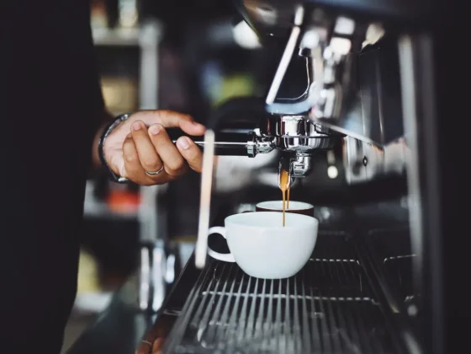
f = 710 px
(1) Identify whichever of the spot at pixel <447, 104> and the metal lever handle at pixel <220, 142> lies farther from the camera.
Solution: metal lever handle at pixel <220, 142>
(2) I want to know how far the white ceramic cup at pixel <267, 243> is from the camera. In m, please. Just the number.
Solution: 0.637
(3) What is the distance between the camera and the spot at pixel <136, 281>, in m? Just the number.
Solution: 0.879
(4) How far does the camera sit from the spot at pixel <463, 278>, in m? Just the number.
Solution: 0.518
